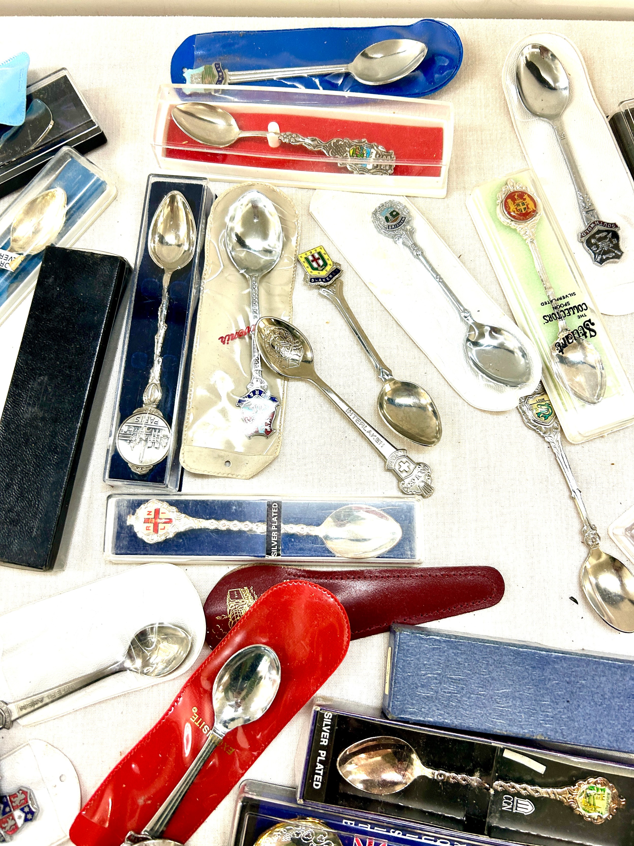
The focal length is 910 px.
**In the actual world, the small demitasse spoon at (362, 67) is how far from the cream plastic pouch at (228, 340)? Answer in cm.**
about 13.8 cm

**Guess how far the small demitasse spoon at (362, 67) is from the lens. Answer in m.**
about 0.409 m

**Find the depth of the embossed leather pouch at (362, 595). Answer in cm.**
about 37.8 cm

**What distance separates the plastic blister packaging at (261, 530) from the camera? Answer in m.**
about 0.379 m

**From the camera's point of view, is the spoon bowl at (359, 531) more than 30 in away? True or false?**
false

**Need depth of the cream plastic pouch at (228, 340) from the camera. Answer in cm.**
about 39.4 cm

